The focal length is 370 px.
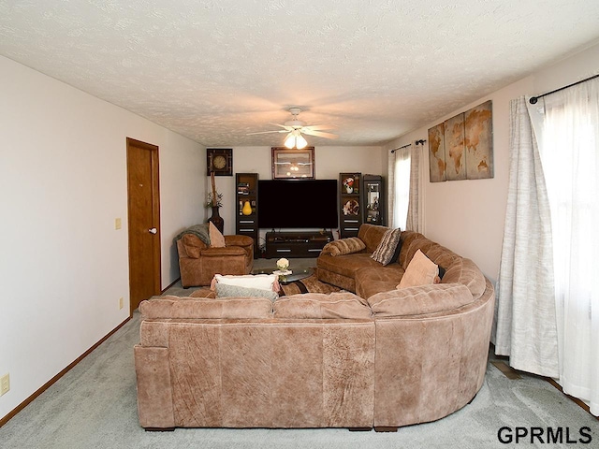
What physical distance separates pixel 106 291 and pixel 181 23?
112 inches

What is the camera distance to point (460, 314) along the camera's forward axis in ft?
7.55

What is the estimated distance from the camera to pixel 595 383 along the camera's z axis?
2.37 meters

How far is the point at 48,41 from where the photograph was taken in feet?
7.54

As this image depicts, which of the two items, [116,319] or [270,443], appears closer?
[270,443]

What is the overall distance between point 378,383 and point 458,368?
0.54m

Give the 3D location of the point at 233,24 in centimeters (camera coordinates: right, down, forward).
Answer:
(-37, -112, 208)

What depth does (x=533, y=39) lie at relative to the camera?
2.33 meters

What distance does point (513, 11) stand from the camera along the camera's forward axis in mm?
1953

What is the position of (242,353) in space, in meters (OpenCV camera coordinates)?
(-0.34, 0.77, 2.22)

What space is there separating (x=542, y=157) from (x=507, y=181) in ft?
1.64

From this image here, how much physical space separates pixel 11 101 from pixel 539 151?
387 cm

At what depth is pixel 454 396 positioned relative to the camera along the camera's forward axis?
2377 mm

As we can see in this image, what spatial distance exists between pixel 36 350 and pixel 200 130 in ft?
12.5

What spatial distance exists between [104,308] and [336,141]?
196 inches

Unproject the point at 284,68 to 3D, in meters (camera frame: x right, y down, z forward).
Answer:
(-0.11, -1.19, 2.83)

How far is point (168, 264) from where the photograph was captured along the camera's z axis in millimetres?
5664

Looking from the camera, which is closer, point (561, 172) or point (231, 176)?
point (561, 172)

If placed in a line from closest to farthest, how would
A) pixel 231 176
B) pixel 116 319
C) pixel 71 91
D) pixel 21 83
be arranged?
1. pixel 21 83
2. pixel 71 91
3. pixel 116 319
4. pixel 231 176

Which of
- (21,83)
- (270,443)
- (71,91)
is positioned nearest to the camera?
(270,443)

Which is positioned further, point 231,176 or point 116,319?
point 231,176

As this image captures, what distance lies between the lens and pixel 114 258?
4.01 meters

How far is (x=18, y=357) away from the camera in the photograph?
2596 mm
